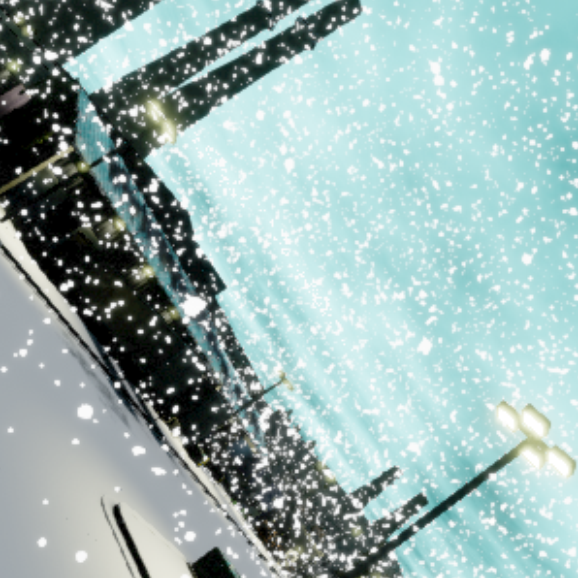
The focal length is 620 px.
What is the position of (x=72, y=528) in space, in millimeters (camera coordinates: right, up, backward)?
(-4327, -4783, -11712)

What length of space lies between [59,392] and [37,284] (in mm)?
11310

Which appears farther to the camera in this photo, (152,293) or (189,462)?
(152,293)

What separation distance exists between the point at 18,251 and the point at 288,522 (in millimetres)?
56372

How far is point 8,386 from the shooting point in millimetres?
14078

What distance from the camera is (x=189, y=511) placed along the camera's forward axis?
95.9 ft

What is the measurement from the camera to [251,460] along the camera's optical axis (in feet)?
241

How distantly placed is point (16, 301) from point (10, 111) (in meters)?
24.9

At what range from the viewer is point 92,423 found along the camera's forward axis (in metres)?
20.6

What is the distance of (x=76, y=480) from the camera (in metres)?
14.3

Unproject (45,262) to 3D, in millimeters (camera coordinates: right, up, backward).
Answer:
(-16980, 1635, -42655)

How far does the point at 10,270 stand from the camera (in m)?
25.9

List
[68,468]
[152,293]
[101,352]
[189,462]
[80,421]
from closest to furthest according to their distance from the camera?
[68,468], [80,421], [101,352], [189,462], [152,293]

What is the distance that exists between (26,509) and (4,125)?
3299 centimetres

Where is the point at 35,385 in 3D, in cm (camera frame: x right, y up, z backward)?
(-706, -271, -1670)

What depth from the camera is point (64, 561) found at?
1018cm

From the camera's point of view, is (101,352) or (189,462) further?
(189,462)

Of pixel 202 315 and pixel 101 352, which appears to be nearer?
pixel 101 352

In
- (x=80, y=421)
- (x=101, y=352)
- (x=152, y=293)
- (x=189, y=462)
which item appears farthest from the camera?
(x=152, y=293)

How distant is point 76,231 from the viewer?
43.9 m

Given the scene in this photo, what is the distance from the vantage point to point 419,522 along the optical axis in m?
15.5

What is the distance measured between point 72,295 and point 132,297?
6642mm

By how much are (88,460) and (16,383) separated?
320 cm
